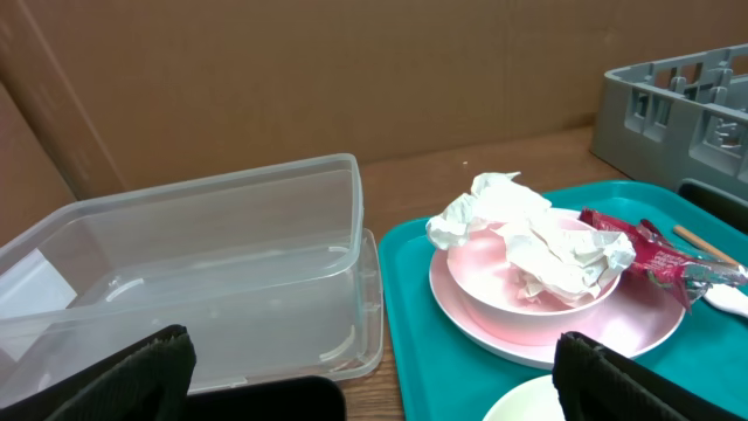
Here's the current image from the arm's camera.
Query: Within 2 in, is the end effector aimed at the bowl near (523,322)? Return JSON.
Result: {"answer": false}
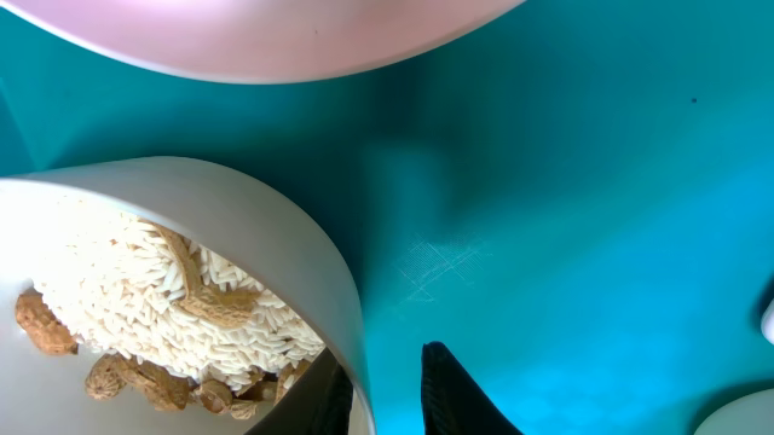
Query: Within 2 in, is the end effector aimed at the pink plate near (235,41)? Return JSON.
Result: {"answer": false}
